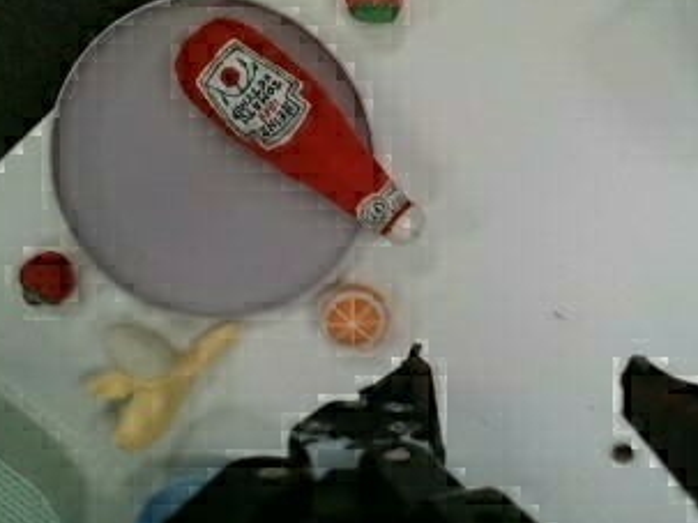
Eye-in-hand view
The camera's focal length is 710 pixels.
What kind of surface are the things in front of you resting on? They are on a plain, whitish, smooth-looking surface.
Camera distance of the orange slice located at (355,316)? About 551 mm from the camera.
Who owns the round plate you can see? Can't tell from the photo.
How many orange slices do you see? One.
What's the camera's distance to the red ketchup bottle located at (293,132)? Its depth is about 494 mm.
